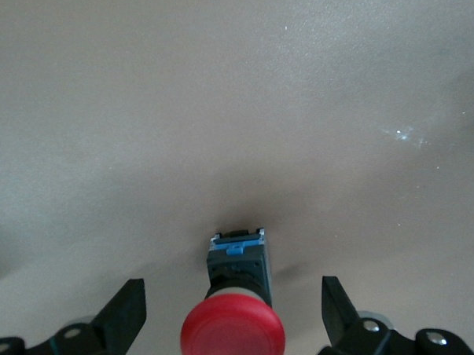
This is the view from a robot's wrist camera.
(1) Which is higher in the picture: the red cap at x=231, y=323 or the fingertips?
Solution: the fingertips
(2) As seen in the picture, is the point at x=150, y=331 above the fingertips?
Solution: no
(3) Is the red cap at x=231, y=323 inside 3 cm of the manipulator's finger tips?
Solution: no
